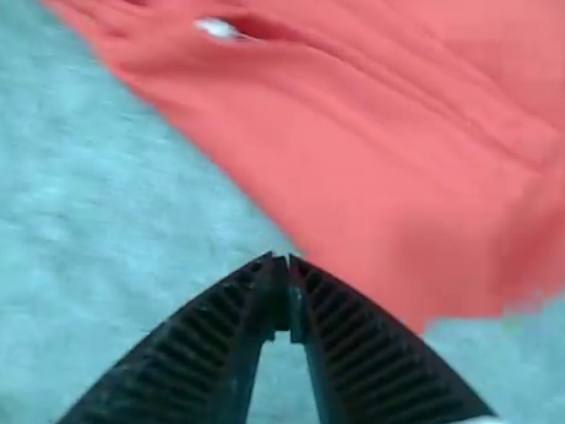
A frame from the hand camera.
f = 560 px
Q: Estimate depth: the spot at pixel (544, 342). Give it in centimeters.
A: Looks like 22.0 centimeters.
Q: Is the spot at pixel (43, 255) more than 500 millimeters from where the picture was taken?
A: No
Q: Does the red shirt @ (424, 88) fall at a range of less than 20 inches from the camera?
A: Yes
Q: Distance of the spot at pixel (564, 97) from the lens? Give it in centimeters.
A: 16.9 centimeters or so.
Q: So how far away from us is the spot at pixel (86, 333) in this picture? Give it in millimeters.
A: About 232 millimeters.
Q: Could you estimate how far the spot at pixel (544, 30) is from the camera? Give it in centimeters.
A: Looks like 16.0 centimeters.
